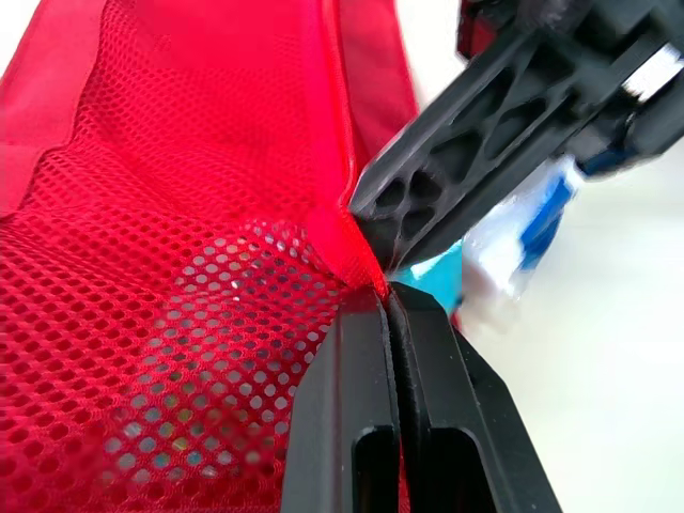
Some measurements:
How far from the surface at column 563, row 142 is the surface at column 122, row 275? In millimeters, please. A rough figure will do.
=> 124 mm.
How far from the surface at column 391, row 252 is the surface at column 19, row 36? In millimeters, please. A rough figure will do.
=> 230 mm.
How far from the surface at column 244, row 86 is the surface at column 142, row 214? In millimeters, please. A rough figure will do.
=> 77 mm.
